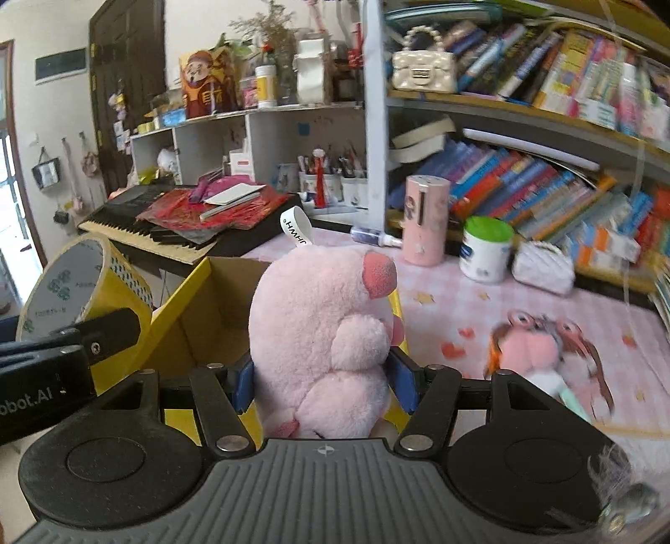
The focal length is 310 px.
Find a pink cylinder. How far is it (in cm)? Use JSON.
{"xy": [425, 220], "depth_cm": 53.3}
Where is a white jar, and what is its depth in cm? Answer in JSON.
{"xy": [486, 249], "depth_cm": 48.6}
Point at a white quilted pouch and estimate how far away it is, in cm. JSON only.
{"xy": [542, 266], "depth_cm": 46.2}
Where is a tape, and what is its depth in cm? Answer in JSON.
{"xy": [80, 289], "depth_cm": 15.9}
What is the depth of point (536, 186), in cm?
52.8
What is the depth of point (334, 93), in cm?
66.2
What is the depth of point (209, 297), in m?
0.387
